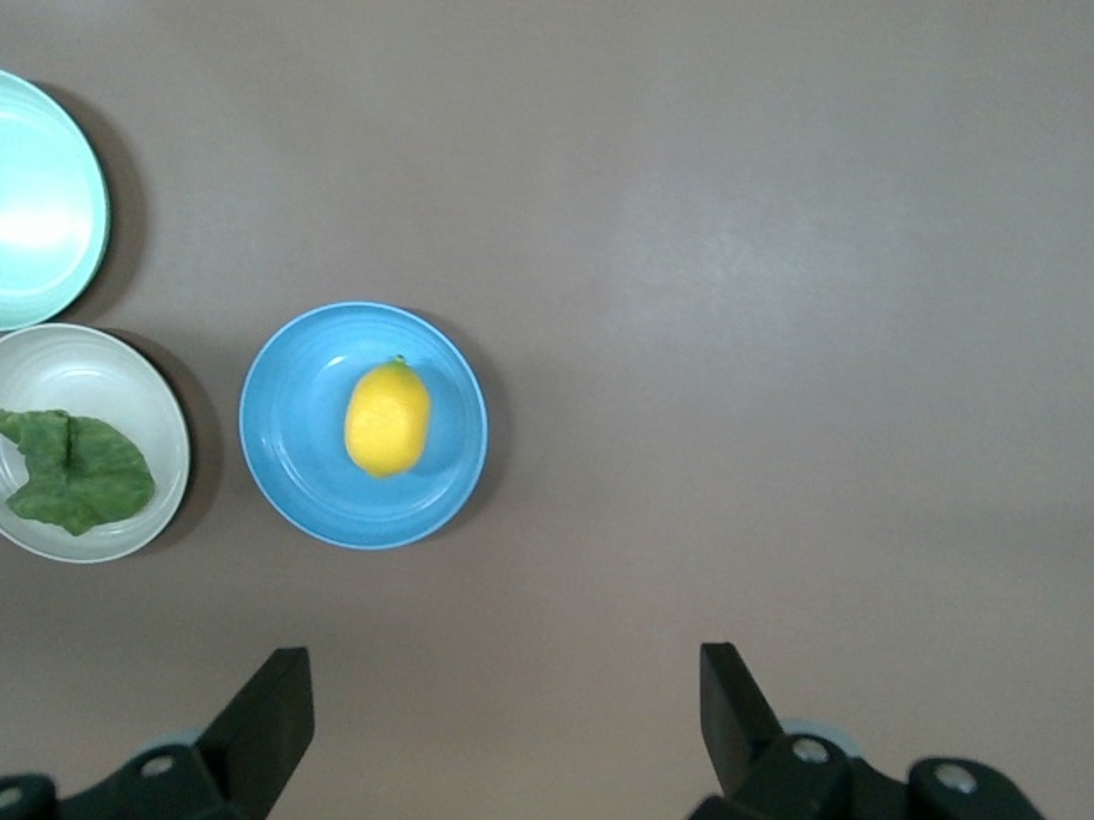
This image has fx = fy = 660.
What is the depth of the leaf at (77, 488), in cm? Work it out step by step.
Real size ~ 9.9 cm
Edges: (77, 417), (77, 535)
Apparent size = 535 - 417 = 118 px
Depth = focal length * real size / apparent size = 660 * 9.9 / 118 = 55.4 cm
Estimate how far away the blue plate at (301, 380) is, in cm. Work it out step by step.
Real size ~ 19.6 cm
Edges: (240, 426), (486, 426)
Apparent size = 486 - 240 = 246 px
Depth = focal length * real size / apparent size = 660 * 19.6 / 246 = 52.6 cm
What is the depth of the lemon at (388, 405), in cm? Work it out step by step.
Real size ~ 9.1 cm
Edges: (380, 478), (395, 357)
Apparent size = sqrt((395 - 380)**2 + (478 - 357)**2) = 122 px
Depth = focal length * real size / apparent size = 660 * 9.1 / 122 = 49.2 cm
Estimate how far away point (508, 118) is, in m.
0.51
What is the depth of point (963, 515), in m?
0.53
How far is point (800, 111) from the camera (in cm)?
49.5
